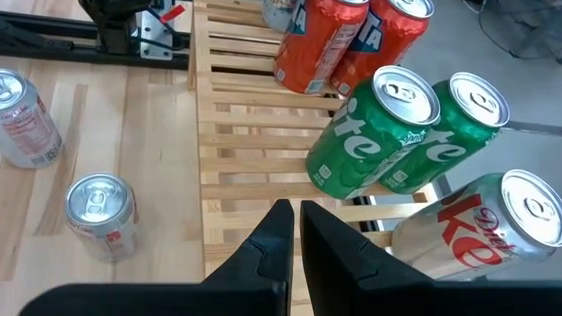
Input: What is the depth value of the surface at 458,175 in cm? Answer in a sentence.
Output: The distance between the lens and the surface at 458,175 is 181.6 cm.
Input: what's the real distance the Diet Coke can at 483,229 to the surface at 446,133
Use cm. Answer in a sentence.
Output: Measured point to point, the Diet Coke can at 483,229 and the surface at 446,133 are 7.8 cm apart.
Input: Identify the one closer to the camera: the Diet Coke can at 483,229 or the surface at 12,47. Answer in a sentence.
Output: Between the Diet Coke can at 483,229 and the surface at 12,47, the one closer to the camera is the Diet Coke can at 483,229.
